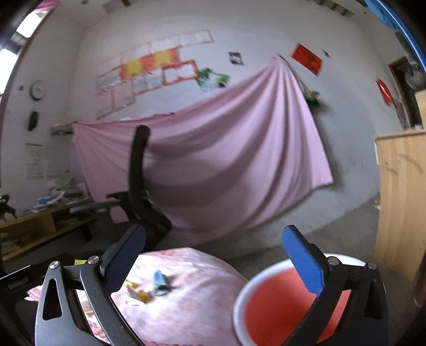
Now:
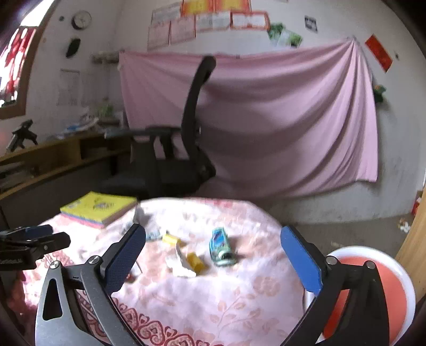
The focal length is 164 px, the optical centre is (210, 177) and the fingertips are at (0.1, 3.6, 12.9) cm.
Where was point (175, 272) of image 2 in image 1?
[129, 302]
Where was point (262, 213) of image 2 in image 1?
[198, 254]
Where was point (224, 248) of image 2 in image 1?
[161, 284]
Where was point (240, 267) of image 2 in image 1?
[172, 295]
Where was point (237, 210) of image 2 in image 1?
[176, 256]
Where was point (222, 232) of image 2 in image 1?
[159, 273]
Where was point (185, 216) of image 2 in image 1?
[137, 267]
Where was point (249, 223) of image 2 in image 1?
[183, 263]
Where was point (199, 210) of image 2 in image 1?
[147, 261]
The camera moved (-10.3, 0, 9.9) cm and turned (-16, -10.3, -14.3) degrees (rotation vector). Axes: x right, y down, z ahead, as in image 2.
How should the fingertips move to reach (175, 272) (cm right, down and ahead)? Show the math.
Match in image 1: (129, 302)
Lens distortion: too large to triangulate
Estimated depth ≈ 18.7 cm
Right of the camera ≈ -4.6 cm
Down from the camera ≈ 12.5 cm
Offset = (right, down, depth) - fingertips = (-4.6, 12.5, 18.7) - (0.1, 3.6, 12.9) = (-4.7, 8.9, 5.8) cm
Would closing now pinch that exact spot? no
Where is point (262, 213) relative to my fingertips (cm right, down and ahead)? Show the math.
Match in image 1: (198, 254)
Lens distortion: too large to triangulate
Estimated depth ≈ 34.1 cm
Right of the camera ≈ 11.2 cm
Down from the camera ≈ 7.9 cm
Offset = (right, down, depth) - fingertips = (11.2, 7.9, 34.1) - (0.1, 3.6, 12.9) = (11.1, 4.3, 21.2) cm
Would closing now pinch that exact spot? no
